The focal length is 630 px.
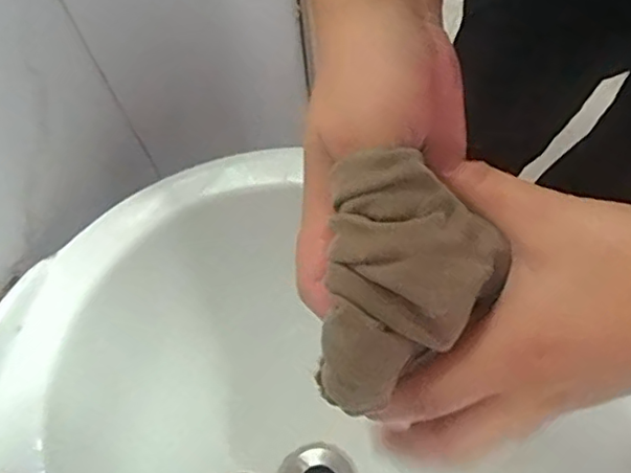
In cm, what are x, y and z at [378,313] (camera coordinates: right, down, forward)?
(2.4, 2.9, 24.1)

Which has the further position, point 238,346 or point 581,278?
point 238,346

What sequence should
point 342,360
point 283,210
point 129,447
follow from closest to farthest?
point 342,360 < point 129,447 < point 283,210

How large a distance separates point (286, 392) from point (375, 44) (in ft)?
1.131

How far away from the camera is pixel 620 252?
0.777 ft

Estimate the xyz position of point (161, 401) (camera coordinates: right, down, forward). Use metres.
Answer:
(-0.119, 0.127, 0.491)

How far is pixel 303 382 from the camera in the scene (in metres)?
0.538

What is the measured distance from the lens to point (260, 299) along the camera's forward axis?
0.529 m

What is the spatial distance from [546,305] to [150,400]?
1.103ft

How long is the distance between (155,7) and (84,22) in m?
0.081

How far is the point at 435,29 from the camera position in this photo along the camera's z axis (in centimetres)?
29.0

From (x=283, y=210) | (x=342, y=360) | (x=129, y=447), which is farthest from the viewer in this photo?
(x=283, y=210)

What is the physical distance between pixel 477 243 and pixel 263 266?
29.2 cm

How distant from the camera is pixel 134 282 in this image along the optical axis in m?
0.473

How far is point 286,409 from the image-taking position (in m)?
0.529

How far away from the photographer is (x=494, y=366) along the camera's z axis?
25.7 centimetres

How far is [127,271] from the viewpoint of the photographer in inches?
18.45

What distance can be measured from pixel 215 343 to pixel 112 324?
0.085 m

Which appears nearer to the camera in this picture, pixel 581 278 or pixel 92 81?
pixel 581 278

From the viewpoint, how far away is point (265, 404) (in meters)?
0.526

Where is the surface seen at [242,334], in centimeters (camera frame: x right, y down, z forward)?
(-6.0, 8.1, 52.4)

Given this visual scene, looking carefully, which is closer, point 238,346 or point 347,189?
point 347,189

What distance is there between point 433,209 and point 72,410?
1.080 feet
